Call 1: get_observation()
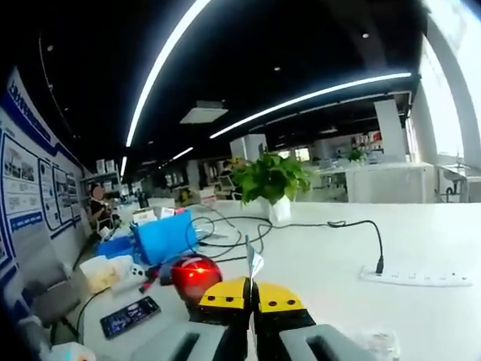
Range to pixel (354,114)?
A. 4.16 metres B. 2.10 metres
A
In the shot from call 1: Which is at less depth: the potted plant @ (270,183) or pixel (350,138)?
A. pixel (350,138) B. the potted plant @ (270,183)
B
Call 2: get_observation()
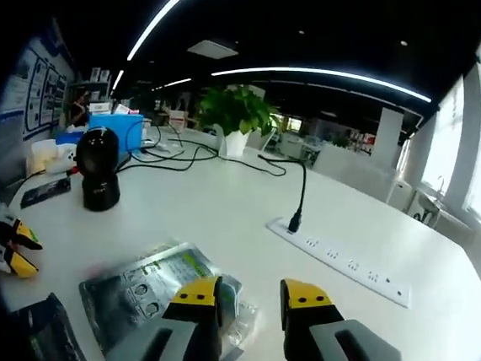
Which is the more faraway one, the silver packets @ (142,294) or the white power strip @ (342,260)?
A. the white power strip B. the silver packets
A
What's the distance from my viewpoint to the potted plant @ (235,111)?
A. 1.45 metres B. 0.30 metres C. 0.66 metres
C
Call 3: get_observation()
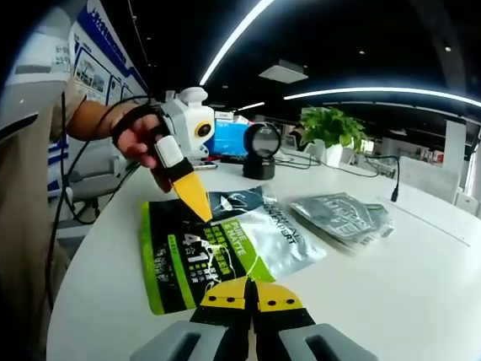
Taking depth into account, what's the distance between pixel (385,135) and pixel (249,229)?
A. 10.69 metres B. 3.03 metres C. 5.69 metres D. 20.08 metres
C
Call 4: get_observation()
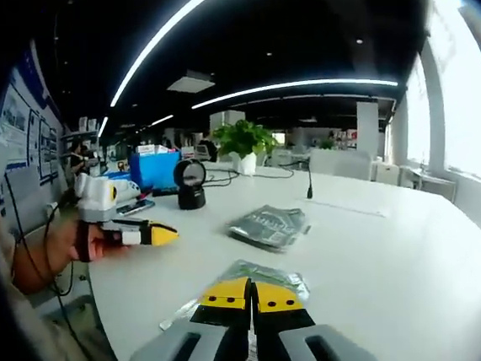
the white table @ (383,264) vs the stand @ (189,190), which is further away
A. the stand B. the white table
A
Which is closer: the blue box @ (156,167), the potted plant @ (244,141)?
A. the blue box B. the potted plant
A
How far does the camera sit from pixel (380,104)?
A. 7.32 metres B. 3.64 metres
B
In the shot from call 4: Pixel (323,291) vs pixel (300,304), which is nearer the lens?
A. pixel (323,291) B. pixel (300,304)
B
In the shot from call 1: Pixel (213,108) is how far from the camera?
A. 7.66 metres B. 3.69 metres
B
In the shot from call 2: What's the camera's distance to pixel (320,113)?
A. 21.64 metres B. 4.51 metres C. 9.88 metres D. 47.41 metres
B
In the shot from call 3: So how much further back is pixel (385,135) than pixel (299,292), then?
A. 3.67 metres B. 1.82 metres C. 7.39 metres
A
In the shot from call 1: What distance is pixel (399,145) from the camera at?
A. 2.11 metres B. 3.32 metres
B
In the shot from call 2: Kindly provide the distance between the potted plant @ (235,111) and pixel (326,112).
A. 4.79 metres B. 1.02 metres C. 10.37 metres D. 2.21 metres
A
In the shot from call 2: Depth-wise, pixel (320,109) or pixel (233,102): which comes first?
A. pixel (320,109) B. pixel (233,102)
B
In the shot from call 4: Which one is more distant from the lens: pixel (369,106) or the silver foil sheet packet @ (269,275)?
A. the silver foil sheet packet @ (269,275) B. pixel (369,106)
B
